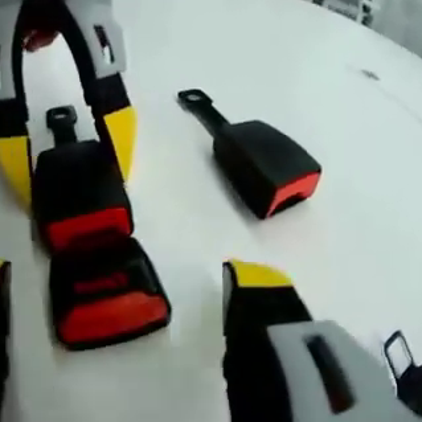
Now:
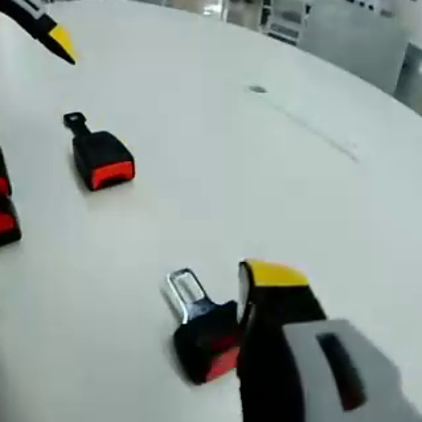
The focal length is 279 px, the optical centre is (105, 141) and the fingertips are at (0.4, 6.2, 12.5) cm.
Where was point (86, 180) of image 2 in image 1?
[246, 196]
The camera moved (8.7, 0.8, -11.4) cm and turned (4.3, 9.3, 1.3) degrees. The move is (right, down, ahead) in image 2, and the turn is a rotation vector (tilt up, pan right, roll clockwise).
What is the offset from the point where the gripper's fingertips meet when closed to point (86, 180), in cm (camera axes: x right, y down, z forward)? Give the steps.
In image 1: (246, 196)
Lens distortion: too large to triangulate
Depth ~ 27.7 cm
Right of the camera = (x - centre x) * depth / focal length = (86 - 105) * 27.7 / 279 = -1.9 cm
Down from the camera = (y - centre y) * depth / focal length = (180 - 141) * 27.7 / 279 = 3.9 cm
From the fingertips = (right, down, depth) - fingertips = (-1.9, 3.9, 27.7) - (0.4, 6.2, 12.5) = (-2.3, -2.3, 15.2) cm
Would closing now pinch that exact spot? no
